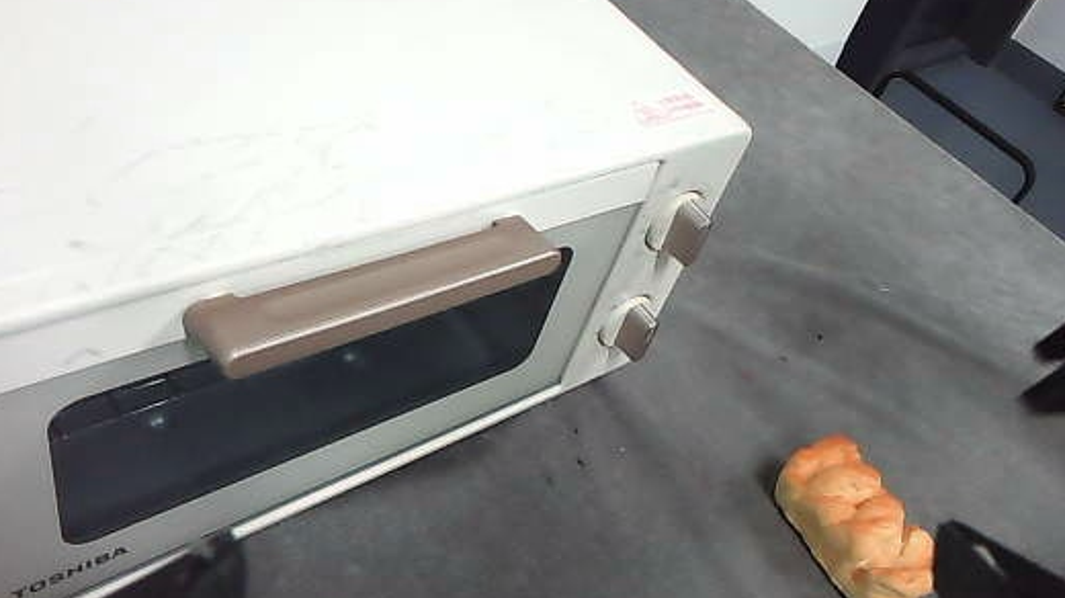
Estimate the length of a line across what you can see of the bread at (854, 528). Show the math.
Actual size ≈ 5.8 cm
Opposite edges: (816, 560), (895, 495)
Size in the image = √((895 - 816)² + (560 - 495)²) = 102 px
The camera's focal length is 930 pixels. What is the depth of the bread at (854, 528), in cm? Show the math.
Distance = focal length × actual size / size in the image = 930 × 5.8 / 102 = 52.9 cm
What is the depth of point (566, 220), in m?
0.397
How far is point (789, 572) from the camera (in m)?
0.537
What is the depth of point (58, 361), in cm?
27.4
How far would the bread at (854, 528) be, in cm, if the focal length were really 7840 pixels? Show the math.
Distance = focal length × actual size / size in the image = 7840 × 5.8 / 102 = 445.8 cm
